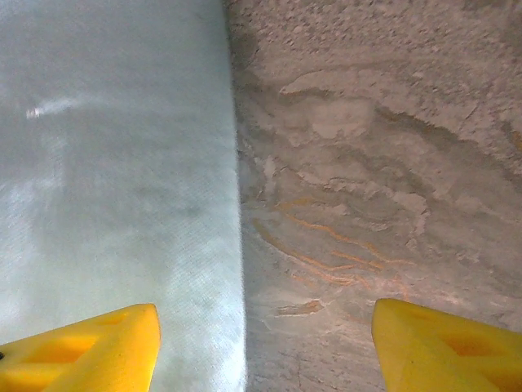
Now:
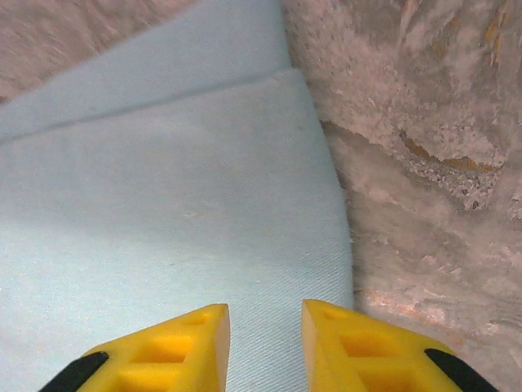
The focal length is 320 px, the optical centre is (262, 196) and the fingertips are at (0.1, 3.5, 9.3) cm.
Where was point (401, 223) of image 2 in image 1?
[498, 238]
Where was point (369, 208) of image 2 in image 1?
[455, 218]
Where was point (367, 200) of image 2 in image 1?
[453, 209]
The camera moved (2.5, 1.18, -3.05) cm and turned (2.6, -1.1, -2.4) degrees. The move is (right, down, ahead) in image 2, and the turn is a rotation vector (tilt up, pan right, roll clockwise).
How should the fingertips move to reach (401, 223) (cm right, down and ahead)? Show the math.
In image 1: (498, 238)
Lens distortion: small
Corrected for the turn = (498, 238) rotated by (-2.6, 1.1, 2.4) degrees = (507, 264)
Shift in x = 507 − 401 = 106 px
Pixels from centre = 507 − 262 = 245 px
Depth = (focal length × move right − pixels from centre × move ahead) / shift = (320 × 2.5 − 245 × (-3.05)) / 106 = (800 − (-747.25)) / 106 = 1547.25 / 106 = 14.6 cm
Right of the camera = (x − centre x) × depth / focal length = (401 − 262) × 14.6 / 320 = 6.3 cm
Down from the camera = (y − centre y) × depth / focal length = (223 − 196) × 14.6 / 320 = 1.2 cm
Offset = (right, down, depth) − fingertips = (6.3, 1.2, 14.6) − (0.1, 3.5, 9.3) = (6.2, -2.3, 5.3) cm
Between the fingers? no
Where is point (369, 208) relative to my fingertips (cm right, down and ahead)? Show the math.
In image 1: (455, 218)
Lens distortion: small
Corrected for the turn = (455, 218) rotated by (-2.6, 1.1, 2.4) degrees = (463, 241)
Shift in x = 463 − 369 = 94 px
Pixels from centre = 463 − 262 = 201 px
Depth = (focal length × move right − pixels from centre × move ahead) / shift = (320 × 2.5 − 201 × (-3.05)) / 94 = (800 − (-613.05)) / 94 = 1413.05 / 94 = 15.0 cm
Right of the camera = (x − centre x) × depth / focal length = (369 − 262) × 15.0 / 320 = 5.0 cm
Down from the camera = (y − centre y) × depth / focal length = (208 − 196) × 15.0 / 320 = 0.6 cm
Offset = (right, down, depth) − fingertips = (5.0, 0.6, 15.0) − (0.1, 3.5, 9.3) = (4.9, -2.9, 5.7) cm
Between the fingers? no
